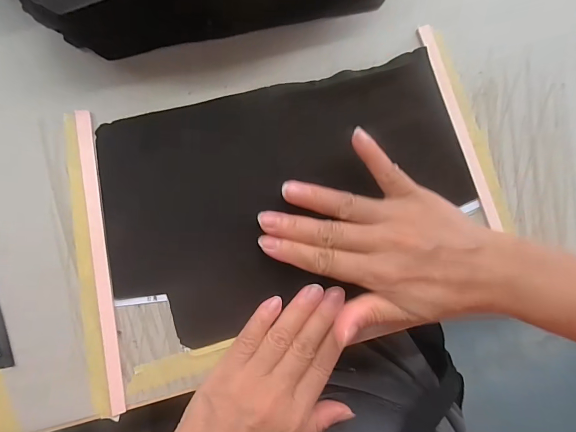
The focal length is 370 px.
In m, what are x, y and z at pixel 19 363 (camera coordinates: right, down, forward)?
(-0.190, 0.105, 0.246)

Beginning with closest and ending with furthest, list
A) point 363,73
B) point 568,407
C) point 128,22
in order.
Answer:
point 128,22
point 363,73
point 568,407

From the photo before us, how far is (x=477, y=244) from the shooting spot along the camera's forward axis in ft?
0.828

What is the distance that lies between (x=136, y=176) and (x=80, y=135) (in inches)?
1.77

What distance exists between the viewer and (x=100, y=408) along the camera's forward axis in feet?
0.838

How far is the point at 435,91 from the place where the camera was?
29.2cm

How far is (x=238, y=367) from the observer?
253mm

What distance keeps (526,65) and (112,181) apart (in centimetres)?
33.2

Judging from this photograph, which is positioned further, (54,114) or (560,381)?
(560,381)

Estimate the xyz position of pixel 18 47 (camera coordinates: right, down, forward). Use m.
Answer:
(-0.180, -0.113, 0.238)

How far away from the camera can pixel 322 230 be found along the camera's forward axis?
263 millimetres

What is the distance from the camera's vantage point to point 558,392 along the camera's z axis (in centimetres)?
37.2

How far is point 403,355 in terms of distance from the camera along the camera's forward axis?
412 mm

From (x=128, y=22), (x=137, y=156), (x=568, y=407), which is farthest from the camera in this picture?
(x=568, y=407)

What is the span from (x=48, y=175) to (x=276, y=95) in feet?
0.558

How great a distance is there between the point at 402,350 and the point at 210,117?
1.067ft

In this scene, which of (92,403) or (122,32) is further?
(92,403)

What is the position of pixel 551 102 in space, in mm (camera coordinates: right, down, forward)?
(213, -91, 311)

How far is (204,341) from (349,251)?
0.422 ft

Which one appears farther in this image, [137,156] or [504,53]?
[504,53]

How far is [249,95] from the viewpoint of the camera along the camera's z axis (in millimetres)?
267

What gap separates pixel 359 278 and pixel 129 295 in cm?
16.6

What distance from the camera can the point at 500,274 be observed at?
0.806 feet
